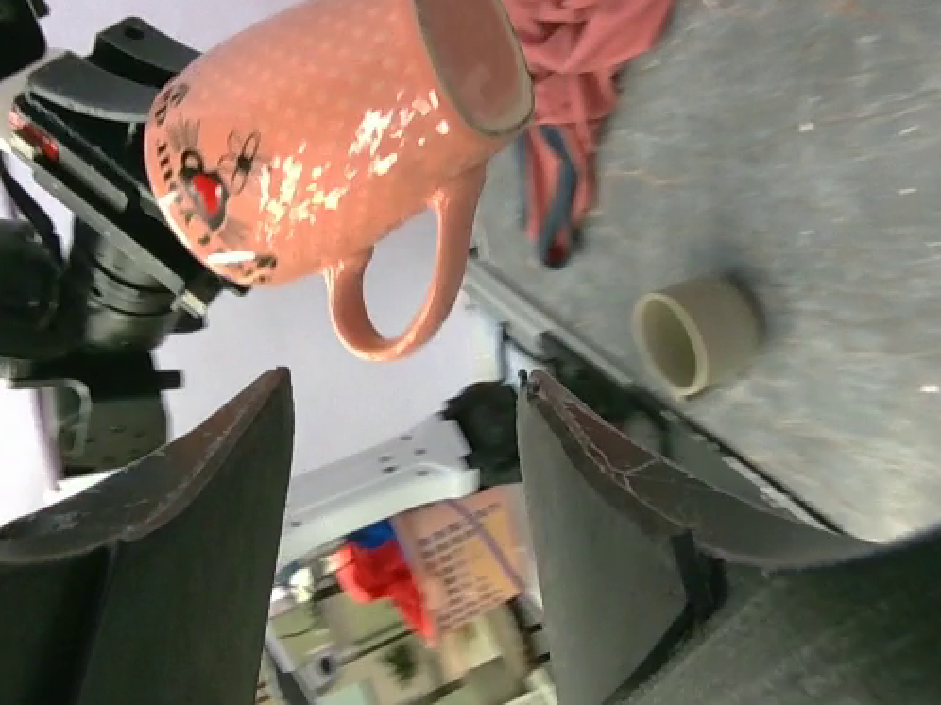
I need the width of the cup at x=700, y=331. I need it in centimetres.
7.7cm
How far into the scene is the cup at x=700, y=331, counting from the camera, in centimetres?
42.3cm
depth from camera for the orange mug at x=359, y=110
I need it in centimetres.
16.2cm
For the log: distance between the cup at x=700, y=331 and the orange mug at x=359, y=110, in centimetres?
32.1cm
